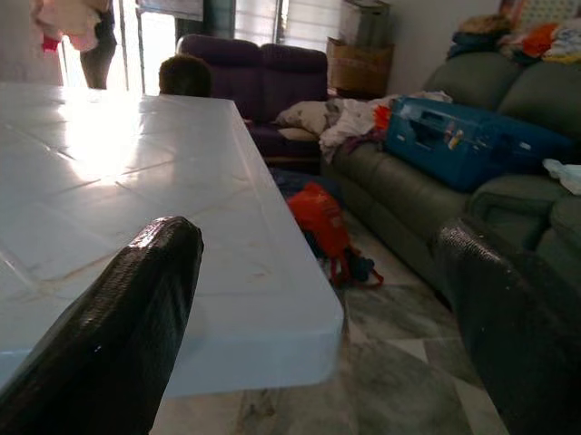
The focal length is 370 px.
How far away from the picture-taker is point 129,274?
7.0 cm

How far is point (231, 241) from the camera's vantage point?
0.287m

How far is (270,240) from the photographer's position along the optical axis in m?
0.296

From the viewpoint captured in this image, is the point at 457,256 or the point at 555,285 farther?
the point at 457,256

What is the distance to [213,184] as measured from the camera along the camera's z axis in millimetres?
402

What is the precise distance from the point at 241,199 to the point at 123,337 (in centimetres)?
31.0

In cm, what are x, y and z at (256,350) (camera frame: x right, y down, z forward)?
(-1.8, 7.4, 19.9)

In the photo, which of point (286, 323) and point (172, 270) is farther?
point (286, 323)

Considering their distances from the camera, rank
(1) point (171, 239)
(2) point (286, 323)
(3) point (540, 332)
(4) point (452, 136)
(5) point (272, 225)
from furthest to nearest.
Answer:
(4) point (452, 136), (5) point (272, 225), (2) point (286, 323), (1) point (171, 239), (3) point (540, 332)

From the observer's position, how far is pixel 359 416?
98.2cm

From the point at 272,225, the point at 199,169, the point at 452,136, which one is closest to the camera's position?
the point at 272,225

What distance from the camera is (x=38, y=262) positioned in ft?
0.763

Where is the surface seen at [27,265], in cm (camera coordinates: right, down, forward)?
(-16.5, 3.3, 23.0)

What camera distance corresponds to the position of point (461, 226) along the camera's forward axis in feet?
0.308

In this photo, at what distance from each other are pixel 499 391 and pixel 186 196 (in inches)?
12.76

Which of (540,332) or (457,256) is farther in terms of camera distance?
(457,256)

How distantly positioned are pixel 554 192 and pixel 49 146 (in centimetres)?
128.0

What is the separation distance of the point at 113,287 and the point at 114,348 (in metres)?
0.012

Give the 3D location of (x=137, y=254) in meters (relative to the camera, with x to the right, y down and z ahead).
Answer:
(-0.032, 0.008, 0.077)

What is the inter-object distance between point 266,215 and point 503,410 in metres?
0.276

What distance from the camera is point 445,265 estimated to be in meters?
0.096

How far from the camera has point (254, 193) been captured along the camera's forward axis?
388 mm

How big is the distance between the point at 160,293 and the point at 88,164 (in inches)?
15.65
